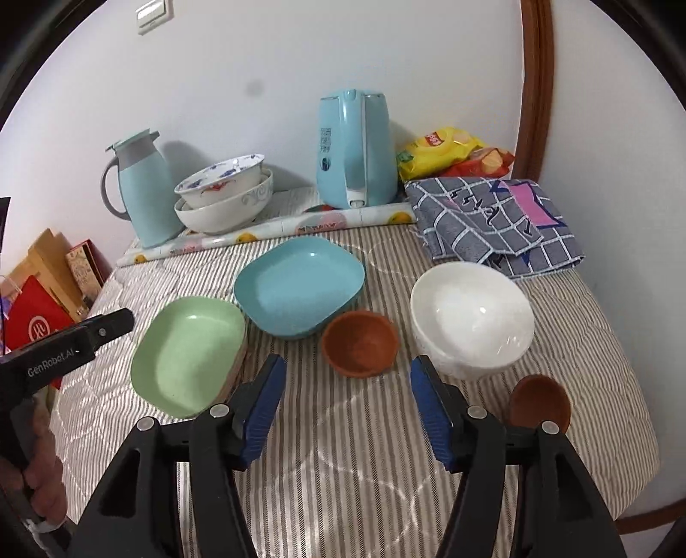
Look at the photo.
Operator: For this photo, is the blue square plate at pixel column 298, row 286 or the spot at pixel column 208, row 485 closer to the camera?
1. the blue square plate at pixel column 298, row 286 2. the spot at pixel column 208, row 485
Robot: 2
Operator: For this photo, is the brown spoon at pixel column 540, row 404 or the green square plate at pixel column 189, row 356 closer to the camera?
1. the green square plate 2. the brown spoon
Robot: 2
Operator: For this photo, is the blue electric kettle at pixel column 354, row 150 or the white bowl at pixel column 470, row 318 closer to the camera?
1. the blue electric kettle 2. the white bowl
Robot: 2
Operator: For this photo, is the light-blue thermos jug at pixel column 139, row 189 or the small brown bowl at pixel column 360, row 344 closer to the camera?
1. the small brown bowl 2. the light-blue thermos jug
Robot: 1
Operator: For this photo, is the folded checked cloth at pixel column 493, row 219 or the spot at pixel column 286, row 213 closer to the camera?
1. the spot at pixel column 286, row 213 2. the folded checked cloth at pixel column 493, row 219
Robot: 2
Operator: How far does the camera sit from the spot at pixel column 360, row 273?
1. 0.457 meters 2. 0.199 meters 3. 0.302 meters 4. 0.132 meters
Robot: 3
